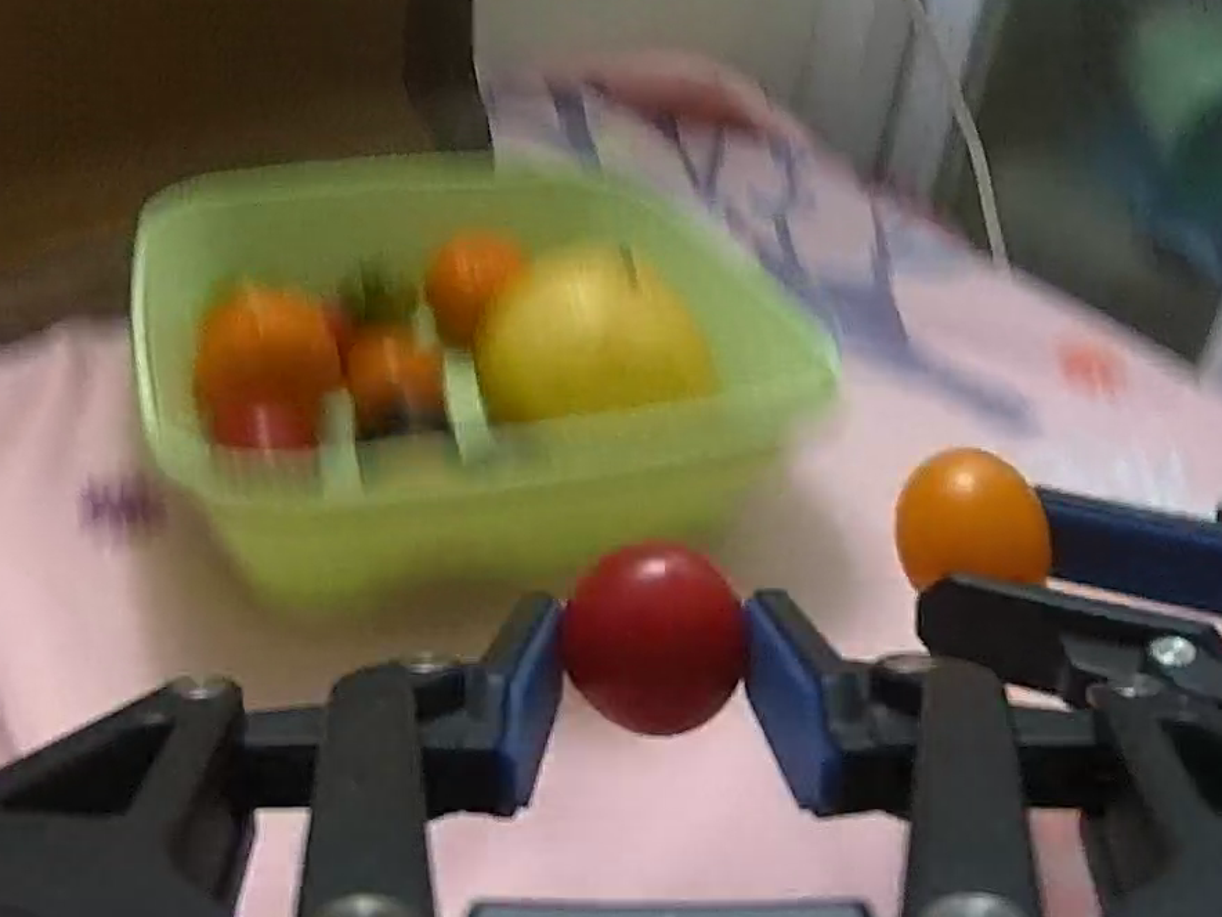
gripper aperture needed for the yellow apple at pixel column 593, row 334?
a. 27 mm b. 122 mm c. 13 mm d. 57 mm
d.
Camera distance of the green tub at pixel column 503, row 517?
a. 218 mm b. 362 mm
a.
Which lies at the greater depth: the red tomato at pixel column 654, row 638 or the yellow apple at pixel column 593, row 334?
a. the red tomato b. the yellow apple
b.
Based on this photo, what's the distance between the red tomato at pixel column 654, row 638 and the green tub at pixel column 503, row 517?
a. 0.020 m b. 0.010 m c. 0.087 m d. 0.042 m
c.
